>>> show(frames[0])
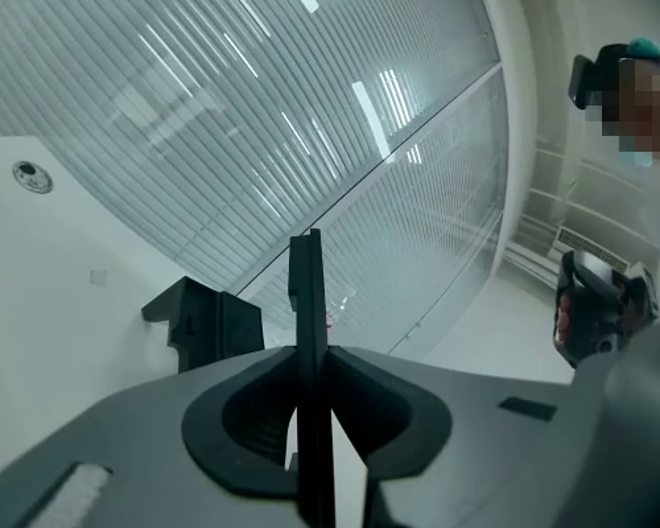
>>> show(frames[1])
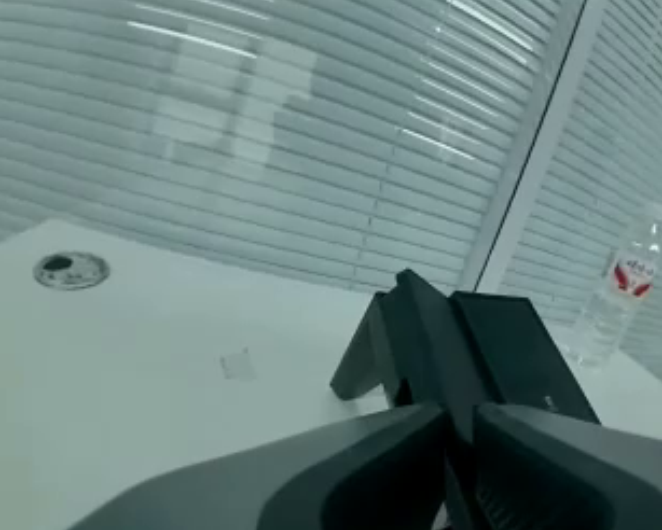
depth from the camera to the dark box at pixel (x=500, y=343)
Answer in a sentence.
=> Its depth is about 6 in.
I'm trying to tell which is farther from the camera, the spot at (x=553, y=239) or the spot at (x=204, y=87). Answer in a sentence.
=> The spot at (x=553, y=239) lies farther out.
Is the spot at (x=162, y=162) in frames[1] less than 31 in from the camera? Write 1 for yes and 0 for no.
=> 1
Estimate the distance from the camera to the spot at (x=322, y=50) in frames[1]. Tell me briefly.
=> About 13 in.
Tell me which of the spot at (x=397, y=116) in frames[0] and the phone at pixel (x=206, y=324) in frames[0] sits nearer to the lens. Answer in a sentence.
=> That would be the phone at pixel (x=206, y=324) in frames[0].
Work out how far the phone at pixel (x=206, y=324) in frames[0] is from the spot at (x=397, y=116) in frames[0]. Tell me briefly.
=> 26 in or so.
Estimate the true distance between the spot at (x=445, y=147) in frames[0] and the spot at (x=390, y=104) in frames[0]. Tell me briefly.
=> Close to 14 in.
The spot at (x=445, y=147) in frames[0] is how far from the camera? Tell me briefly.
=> 26 in, roughly.
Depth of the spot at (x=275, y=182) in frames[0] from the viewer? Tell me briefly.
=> Approximately 16 in.
